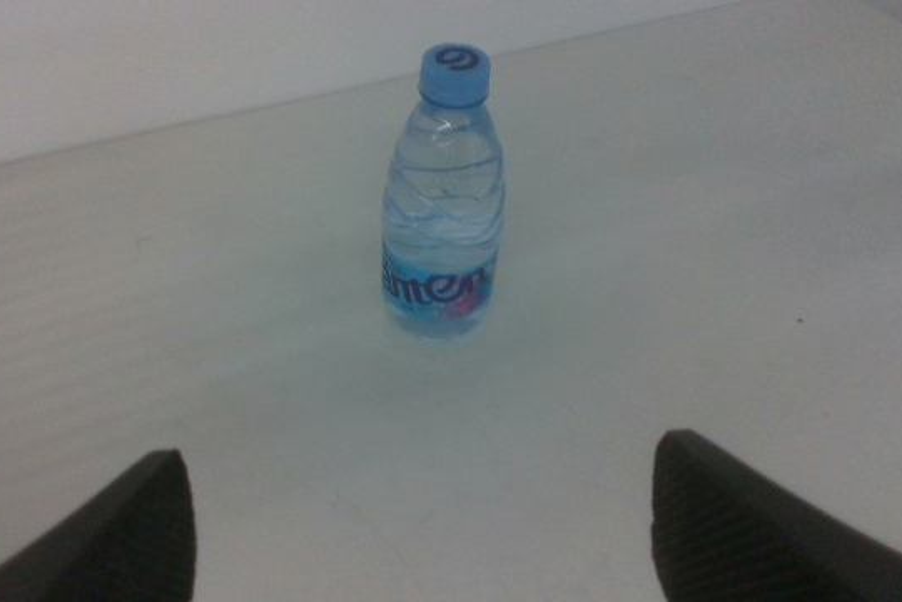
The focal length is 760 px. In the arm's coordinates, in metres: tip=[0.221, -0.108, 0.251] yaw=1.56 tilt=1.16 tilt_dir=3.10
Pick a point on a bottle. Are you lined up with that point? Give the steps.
Bottle: at (441, 199)
Spot straight below the gripper: below the picture
Offset right in the picture ~ 0.021 m
Offset up in the picture ~ 0.233 m
Picture right, in the arm's axes = (cos(yaw), sin(yaw)) = (cos(1.56), sin(1.56)) = (0.011, 1.000)
Picture up, in the arm's axes = (-sin(yaw), cos(yaw)) = (-1.000, 0.011)
Move = offset right * picture right + offset up * picture up = 0.021 * (0.011, 1.000) + 0.233 * (-1.000, 0.011) = (-0.233, 0.024) m
Goal = tip + move = (0.221, -0.108) + (-0.233, 0.024) = (-0.012, -0.084) m
Length of the move = sqrt((-0.233)**2 + 0.024**2) = 0.234 m
Lined up (within 0.02 m)? 0.234 >= 0.02, so no
